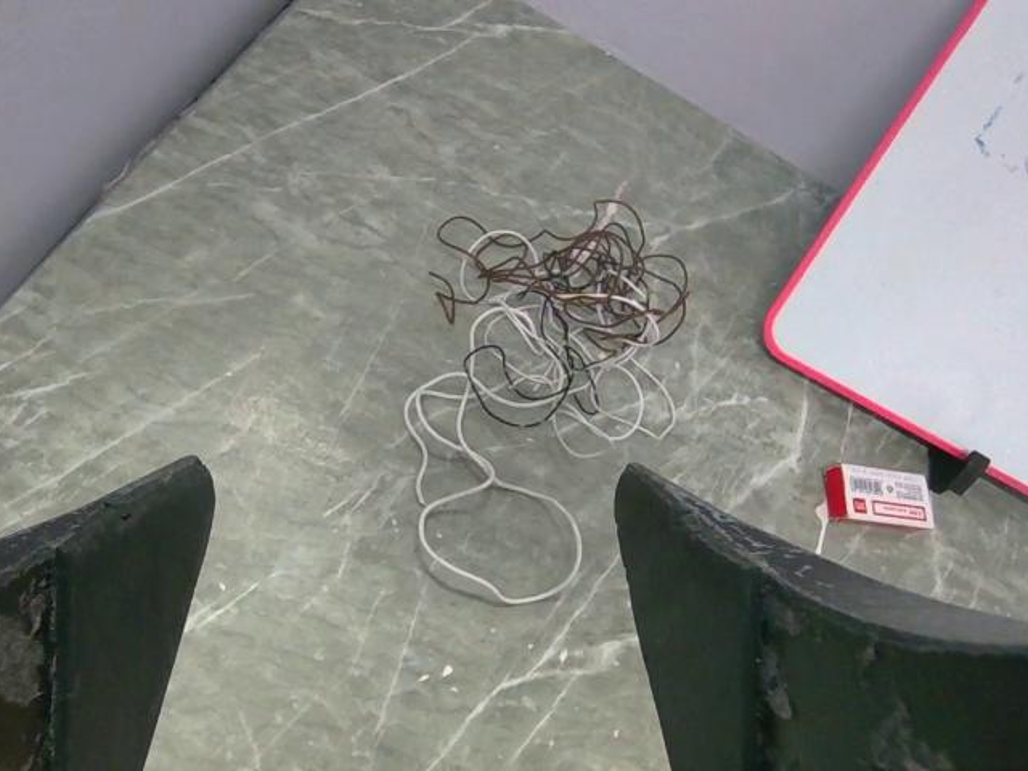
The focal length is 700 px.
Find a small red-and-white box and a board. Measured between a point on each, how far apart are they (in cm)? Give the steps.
Small red-and-white box: at (879, 497), depth: about 45.8 cm
Board: at (945, 312), depth: about 45.9 cm
Gap across the image: about 13.1 cm
Depth gap = 45.9 - 45.8 = 0.1 cm
Total distance = sqrt(gap across the image^2 + depth gap^2) = sqrt(13.1^2 + 0.1^2) = 13.1 cm
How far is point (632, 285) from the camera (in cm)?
49.4
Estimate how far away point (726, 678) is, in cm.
9.1
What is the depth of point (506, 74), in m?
0.540
